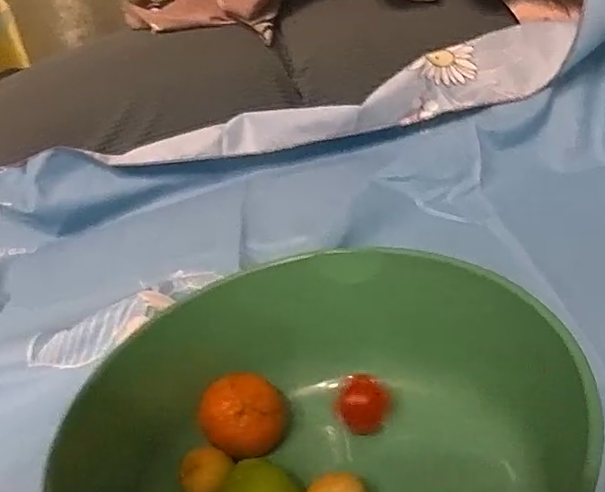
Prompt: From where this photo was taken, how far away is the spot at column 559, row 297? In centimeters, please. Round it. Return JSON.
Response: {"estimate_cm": 34}

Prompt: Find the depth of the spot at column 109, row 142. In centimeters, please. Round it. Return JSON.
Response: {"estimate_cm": 60}

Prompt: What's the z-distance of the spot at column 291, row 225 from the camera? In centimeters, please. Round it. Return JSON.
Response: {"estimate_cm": 47}

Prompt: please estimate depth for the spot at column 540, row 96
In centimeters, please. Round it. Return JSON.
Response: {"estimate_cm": 52}

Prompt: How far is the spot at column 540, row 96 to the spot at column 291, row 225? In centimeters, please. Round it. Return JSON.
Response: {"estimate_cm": 29}

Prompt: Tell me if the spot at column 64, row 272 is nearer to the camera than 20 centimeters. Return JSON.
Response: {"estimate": false}

